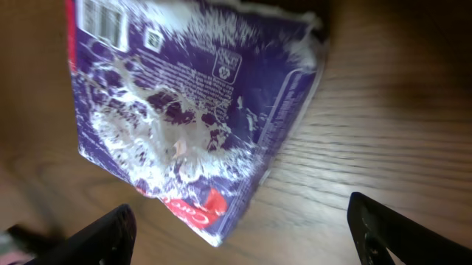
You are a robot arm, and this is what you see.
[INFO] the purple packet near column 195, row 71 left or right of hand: left
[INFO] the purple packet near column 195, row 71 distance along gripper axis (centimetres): 2.4
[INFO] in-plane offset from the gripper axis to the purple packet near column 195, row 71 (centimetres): left: 1.5 / up: 5.4
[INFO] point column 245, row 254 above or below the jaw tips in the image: below
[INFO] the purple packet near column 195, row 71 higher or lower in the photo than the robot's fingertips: higher
